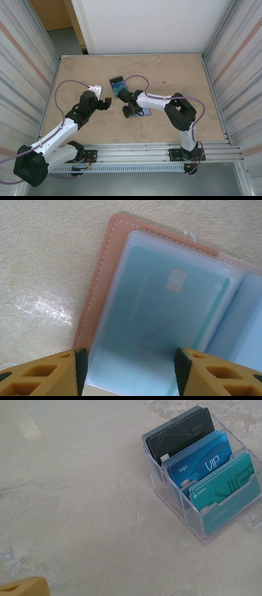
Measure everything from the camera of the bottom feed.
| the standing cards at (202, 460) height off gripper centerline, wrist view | up 0.2 centimeters |
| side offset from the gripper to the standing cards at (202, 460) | right 5.0 centimeters |
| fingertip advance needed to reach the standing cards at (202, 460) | 18.1 centimeters |
